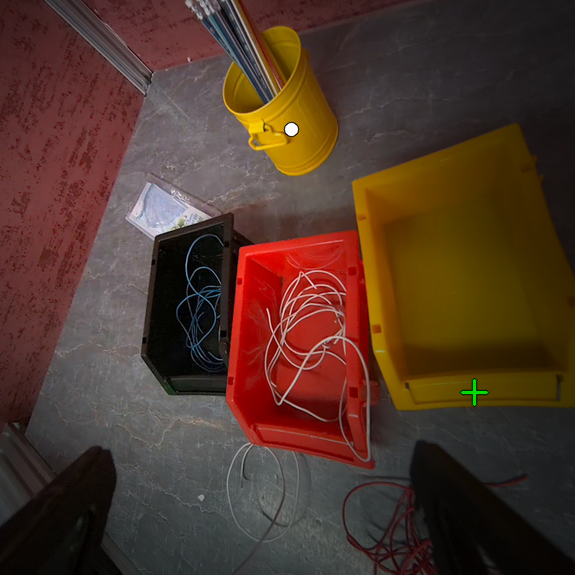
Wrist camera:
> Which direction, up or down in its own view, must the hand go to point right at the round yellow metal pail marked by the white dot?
up
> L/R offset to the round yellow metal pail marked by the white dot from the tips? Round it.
right: 3 cm
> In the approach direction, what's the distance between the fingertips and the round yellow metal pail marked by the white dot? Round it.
31 cm
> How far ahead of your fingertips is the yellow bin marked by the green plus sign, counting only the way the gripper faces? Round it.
12 cm
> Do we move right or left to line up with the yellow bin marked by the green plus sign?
right
